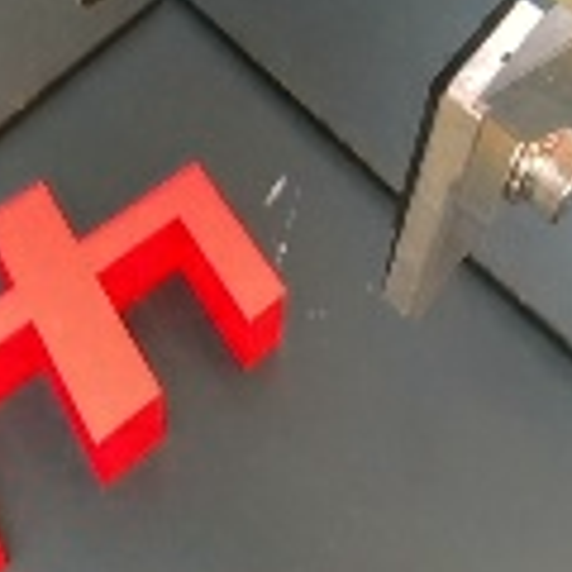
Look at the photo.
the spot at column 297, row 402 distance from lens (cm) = 33
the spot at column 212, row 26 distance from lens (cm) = 43
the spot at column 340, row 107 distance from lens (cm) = 39
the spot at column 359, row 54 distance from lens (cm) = 38
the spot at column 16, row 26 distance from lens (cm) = 37
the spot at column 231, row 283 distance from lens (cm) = 32
